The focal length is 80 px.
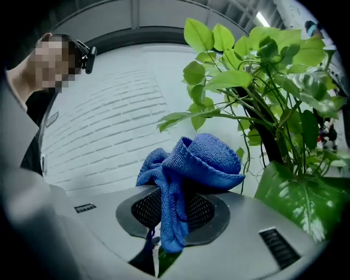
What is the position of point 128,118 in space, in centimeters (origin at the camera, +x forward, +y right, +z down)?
(49.0, -30.2, -13.6)

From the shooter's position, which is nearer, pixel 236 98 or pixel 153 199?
pixel 153 199

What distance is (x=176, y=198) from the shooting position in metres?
0.081

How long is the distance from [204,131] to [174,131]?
0.203 meters

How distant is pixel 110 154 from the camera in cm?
40.6

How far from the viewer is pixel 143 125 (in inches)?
19.32

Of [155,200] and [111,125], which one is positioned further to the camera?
[111,125]

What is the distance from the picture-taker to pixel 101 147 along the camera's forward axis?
40.7 centimetres

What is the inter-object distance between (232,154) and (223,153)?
11 mm

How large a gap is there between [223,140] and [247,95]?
37.8 cm

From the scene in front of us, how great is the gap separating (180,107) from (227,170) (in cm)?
56.5

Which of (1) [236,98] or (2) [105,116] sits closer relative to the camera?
(1) [236,98]

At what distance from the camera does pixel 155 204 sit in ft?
0.256

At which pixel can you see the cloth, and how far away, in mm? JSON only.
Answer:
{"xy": [188, 161], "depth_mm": 77}

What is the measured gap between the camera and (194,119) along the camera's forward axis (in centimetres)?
38.6

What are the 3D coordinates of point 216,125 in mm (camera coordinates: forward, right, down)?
(572, 304, -106)

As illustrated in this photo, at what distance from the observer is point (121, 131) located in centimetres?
45.8

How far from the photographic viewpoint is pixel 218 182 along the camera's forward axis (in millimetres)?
70
